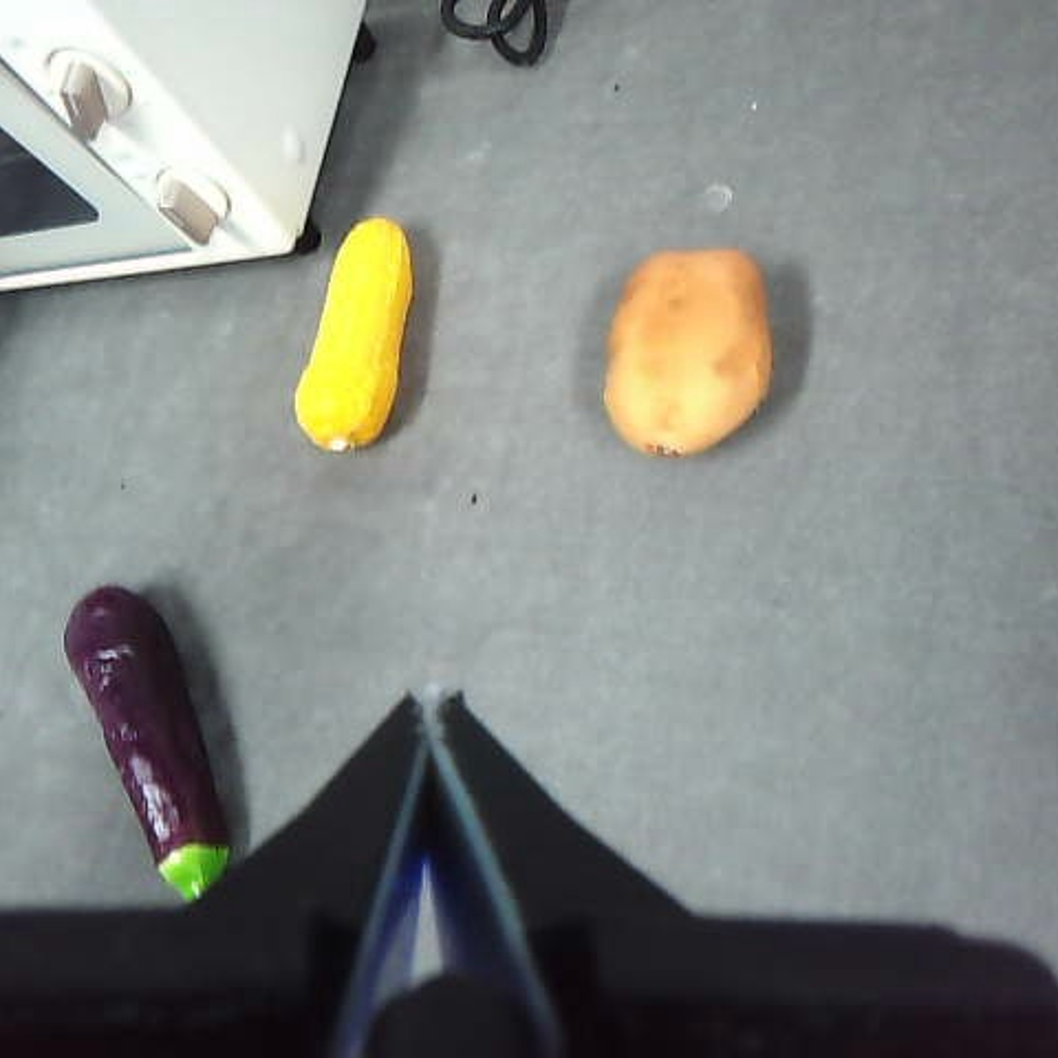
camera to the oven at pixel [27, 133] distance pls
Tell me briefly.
Around 47.7cm.
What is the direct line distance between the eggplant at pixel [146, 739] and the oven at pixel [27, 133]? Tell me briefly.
Approximately 29.3cm.
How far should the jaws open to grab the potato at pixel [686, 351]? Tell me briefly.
Maybe 6.3cm.
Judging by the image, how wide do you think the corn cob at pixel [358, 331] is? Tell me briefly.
Just about 4.2cm.
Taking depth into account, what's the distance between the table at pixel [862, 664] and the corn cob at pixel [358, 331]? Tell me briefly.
My estimate is 26.5cm.
